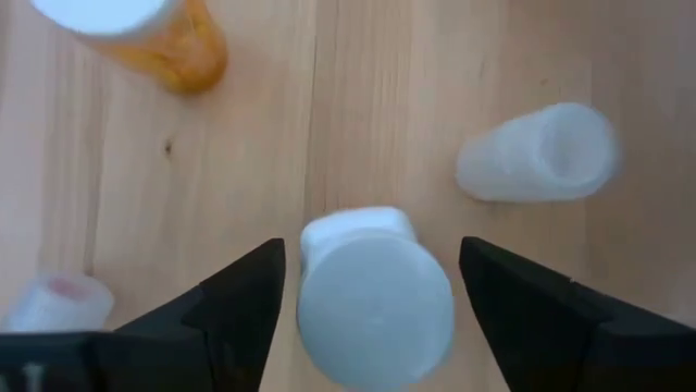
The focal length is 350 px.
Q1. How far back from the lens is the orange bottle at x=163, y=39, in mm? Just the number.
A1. 116

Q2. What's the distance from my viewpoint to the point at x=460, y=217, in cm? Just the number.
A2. 17.1

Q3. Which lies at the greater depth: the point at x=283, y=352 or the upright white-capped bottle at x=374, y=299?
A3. point at x=283, y=352

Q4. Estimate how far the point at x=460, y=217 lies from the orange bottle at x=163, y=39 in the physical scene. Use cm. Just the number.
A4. 14.2

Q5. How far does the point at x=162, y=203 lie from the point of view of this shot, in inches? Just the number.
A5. 6.5

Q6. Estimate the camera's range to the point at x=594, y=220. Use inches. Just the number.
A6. 6.9

